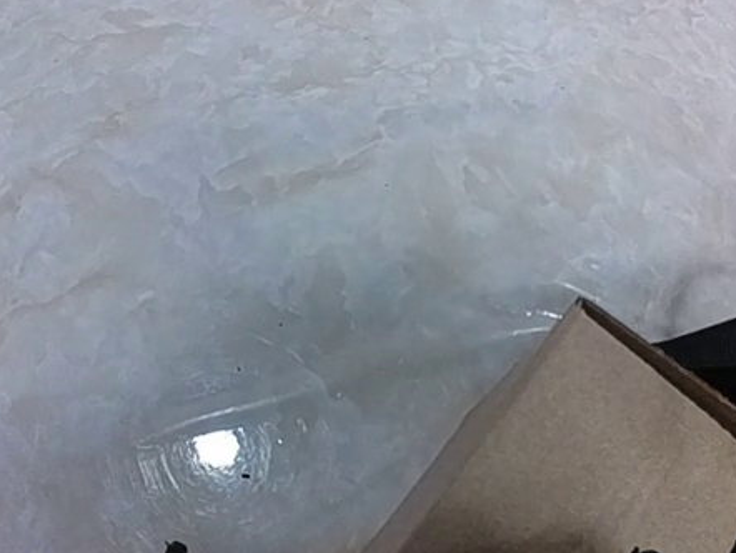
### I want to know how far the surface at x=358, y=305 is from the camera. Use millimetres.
218

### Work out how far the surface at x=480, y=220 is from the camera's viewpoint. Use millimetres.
239

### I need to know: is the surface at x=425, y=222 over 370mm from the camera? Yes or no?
no

